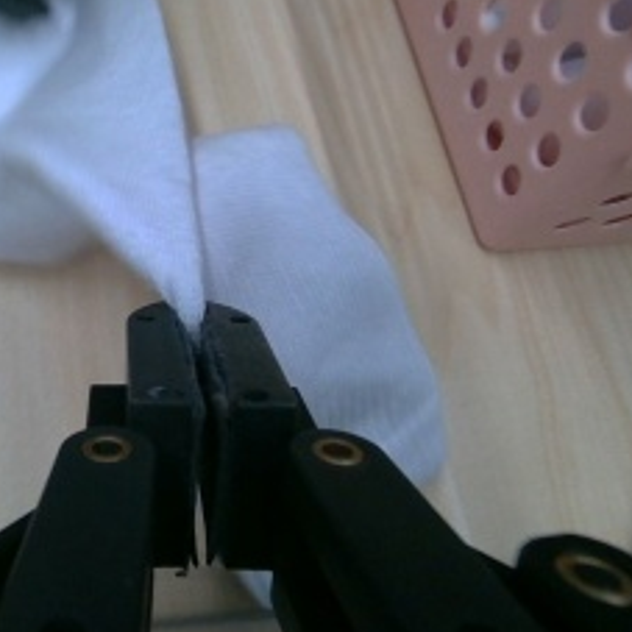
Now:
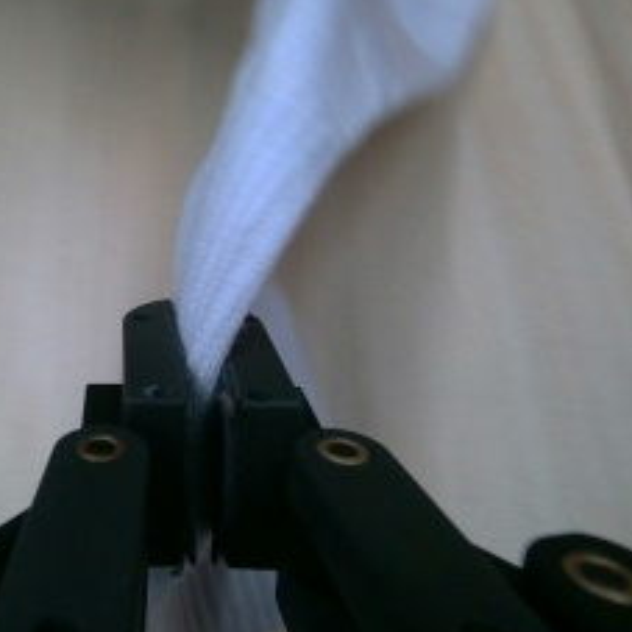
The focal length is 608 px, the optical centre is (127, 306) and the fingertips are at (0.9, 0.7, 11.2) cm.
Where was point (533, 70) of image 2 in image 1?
[249, 25]
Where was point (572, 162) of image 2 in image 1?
[277, 99]
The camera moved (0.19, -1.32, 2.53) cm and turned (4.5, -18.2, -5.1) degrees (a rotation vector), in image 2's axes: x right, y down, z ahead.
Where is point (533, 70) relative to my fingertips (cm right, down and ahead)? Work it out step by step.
Match in image 1: (249, 25)
Lens distortion: too large to triangulate
Estimated depth ≈ 17.3 cm
Right of the camera ≈ 11.7 cm
Down from the camera ≈ -6.8 cm
From the fingertips = (right, down, depth) - fingertips = (11.7, -6.8, 17.3) - (0.9, 0.7, 11.2) = (10.8, -7.5, 6.1) cm
If I closed now, would that point be between the fingertips? no
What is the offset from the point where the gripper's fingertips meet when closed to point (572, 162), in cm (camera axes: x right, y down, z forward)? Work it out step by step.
Match in image 1: (277, 99)
Lens distortion: too large to triangulate
Estimated depth ≈ 15.9 cm
Right of the camera ≈ 11.8 cm
Down from the camera ≈ -3.8 cm
From the fingertips = (right, down, depth) - fingertips = (11.8, -3.8, 15.9) - (0.9, 0.7, 11.2) = (10.9, -4.5, 4.7) cm
If I closed now, would that point be between the fingertips? no
